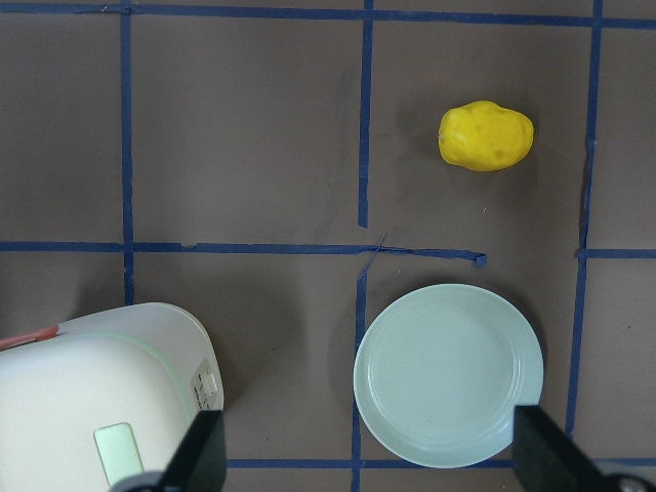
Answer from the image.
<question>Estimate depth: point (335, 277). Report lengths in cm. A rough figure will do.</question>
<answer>52</answer>
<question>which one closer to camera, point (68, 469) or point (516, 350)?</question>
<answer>point (68, 469)</answer>
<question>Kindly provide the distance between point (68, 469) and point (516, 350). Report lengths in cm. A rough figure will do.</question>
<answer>43</answer>
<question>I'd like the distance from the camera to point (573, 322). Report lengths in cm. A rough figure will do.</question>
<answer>53</answer>
